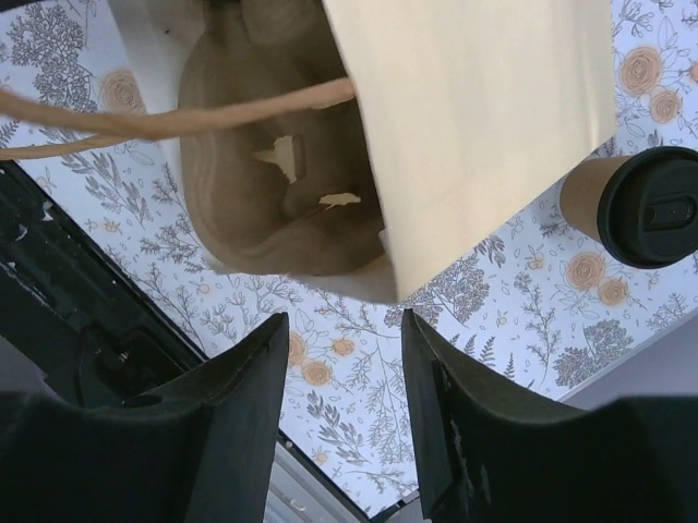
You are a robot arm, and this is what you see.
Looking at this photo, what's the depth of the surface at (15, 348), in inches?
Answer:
15.7
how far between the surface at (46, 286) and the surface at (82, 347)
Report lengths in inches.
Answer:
2.6
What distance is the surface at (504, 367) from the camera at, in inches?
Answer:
17.5
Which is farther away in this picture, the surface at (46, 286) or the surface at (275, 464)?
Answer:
surface at (275, 464)
